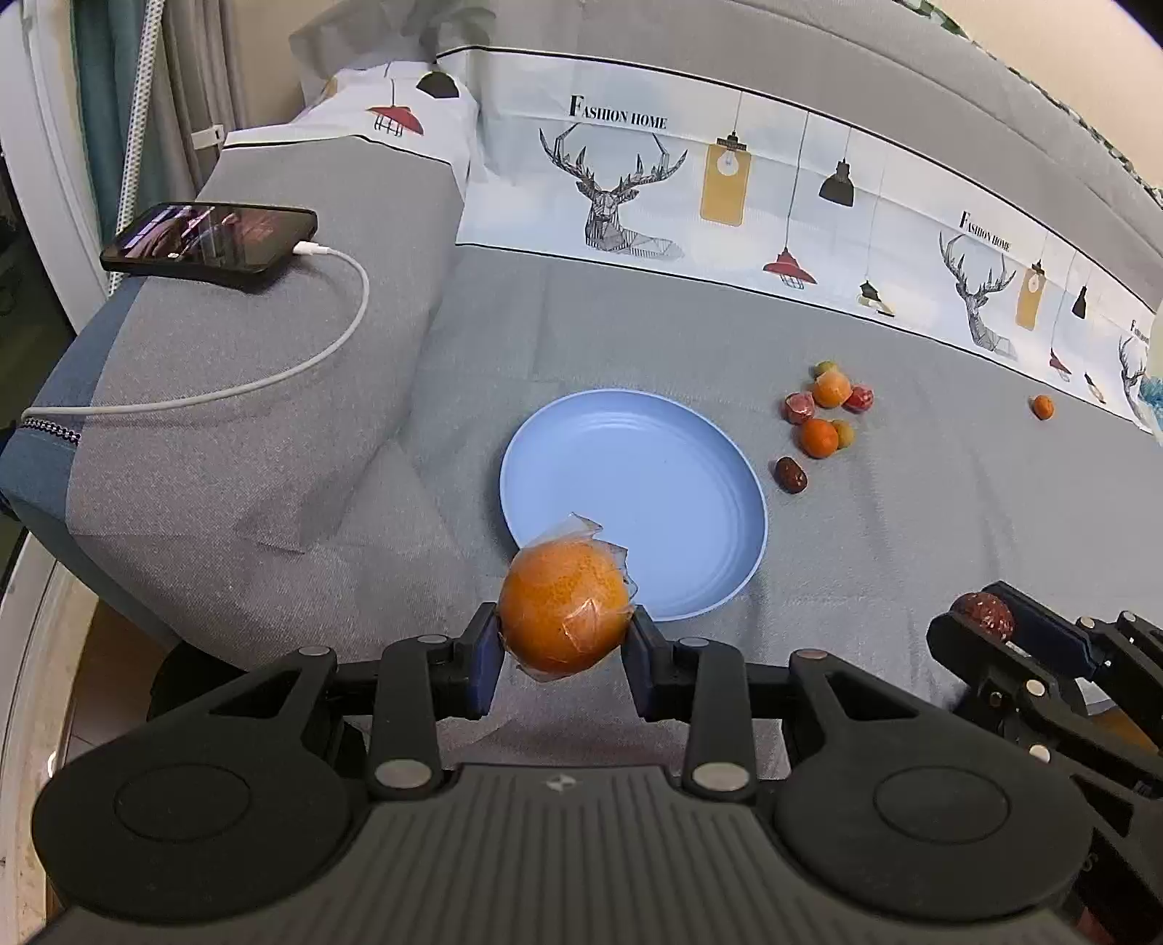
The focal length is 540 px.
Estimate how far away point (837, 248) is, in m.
0.655
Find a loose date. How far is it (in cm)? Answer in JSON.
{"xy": [791, 475], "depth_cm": 43.4}
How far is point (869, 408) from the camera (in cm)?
51.9
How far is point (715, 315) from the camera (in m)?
0.568
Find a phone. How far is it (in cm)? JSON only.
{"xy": [211, 244], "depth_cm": 26.6}
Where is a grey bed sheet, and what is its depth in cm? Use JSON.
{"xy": [909, 524], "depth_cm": 43.5}
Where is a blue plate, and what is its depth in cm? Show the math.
Pixel: (633, 473)
Endpoints: (517, 430), (760, 562)
Size in pixels = √((760 - 517)² + (562 - 430)²) = 277 px
Physical size ≈ 20.4 cm
Depth = focal length · physical size / size in pixels = 540 · 20.4 / 277 = 39.8 cm
